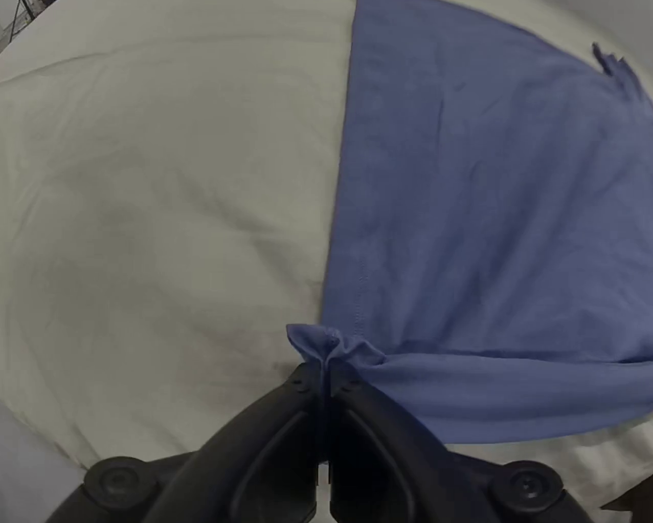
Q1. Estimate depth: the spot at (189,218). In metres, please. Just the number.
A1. 0.166

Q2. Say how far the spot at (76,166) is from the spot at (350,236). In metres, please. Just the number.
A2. 0.219

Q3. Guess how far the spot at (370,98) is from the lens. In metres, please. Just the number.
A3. 0.187

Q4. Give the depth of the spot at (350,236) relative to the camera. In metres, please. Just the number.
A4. 0.171

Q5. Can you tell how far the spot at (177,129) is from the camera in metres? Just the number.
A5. 0.170

